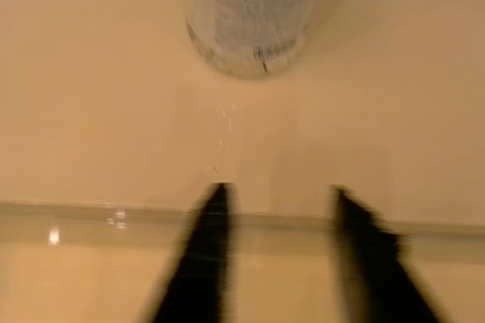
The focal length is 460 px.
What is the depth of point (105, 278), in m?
0.343
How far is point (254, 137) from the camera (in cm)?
24.4
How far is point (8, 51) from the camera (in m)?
0.246
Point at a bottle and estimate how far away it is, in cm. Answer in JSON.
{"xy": [249, 5], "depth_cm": 21.7}
